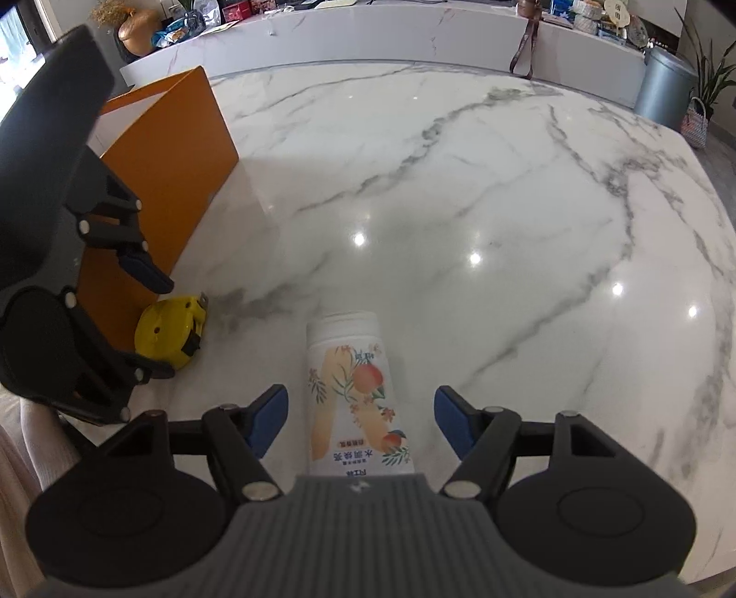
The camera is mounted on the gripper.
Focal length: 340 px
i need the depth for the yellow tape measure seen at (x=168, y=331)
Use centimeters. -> Approx. 19.2 centimeters
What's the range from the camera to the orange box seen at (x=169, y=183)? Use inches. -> Approx. 8.7 inches
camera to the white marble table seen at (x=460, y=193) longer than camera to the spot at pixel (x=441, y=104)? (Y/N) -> N
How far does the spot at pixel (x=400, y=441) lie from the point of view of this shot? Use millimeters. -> Approx. 131 millimeters
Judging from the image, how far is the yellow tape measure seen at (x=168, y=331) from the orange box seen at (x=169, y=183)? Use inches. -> Approx. 4.8 inches
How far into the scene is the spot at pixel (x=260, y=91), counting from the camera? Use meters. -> Approx. 0.432 meters
